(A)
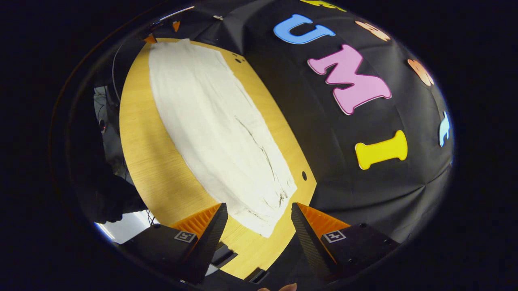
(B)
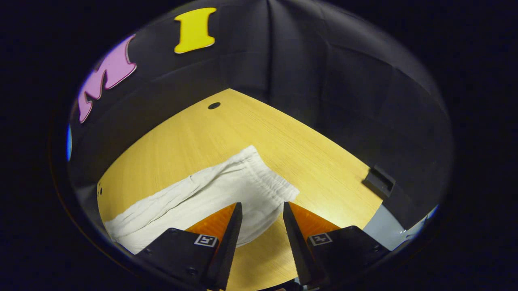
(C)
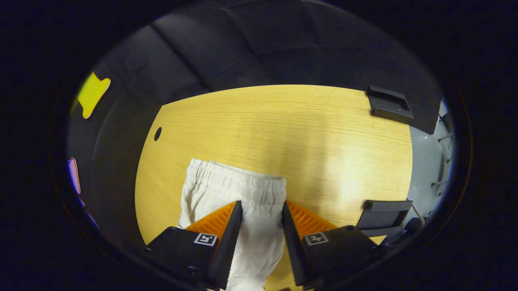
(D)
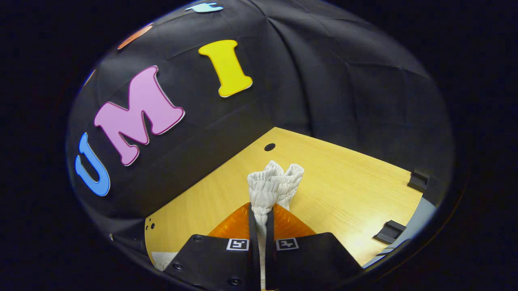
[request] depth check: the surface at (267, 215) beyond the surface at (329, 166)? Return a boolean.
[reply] false
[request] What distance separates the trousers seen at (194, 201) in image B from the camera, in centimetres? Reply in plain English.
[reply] Estimated at 20.8 cm.
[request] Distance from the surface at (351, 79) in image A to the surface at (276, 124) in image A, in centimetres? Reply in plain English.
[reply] Looks like 54.1 cm.
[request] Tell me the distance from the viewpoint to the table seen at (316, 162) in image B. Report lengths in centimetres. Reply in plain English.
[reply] That's 23.7 cm.
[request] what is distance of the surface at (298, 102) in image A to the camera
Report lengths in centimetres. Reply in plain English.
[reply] 70.9 cm.
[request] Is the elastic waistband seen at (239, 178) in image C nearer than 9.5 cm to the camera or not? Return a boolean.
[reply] false
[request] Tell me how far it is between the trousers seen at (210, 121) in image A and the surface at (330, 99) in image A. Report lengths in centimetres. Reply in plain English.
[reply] About 65.9 cm apart.
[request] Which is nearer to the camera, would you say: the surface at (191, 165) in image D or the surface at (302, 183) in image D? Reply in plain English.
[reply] The surface at (302, 183) in image D is nearer.
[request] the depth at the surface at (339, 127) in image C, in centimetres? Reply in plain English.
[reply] 14.6 cm, roughly.
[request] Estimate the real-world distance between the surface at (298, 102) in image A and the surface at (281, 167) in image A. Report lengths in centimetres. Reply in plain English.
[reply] Best guess: 48.4 cm.
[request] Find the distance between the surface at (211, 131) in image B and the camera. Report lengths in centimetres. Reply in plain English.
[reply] Around 36.9 cm.
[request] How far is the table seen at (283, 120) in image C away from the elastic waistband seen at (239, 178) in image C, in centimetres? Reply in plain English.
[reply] About 11.1 cm apart.
